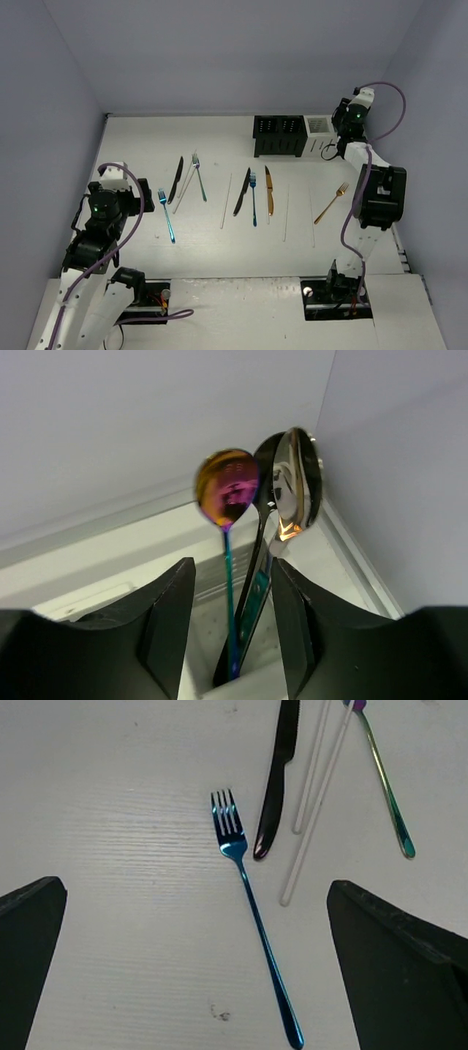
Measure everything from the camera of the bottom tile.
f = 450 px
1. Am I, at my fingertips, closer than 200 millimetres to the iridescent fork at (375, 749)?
no
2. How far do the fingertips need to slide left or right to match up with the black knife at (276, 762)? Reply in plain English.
Maybe 63 millimetres to the right.
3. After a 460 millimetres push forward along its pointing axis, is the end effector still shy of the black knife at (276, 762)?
no
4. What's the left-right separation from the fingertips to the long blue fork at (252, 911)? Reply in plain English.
I'd say 38 millimetres to the right.
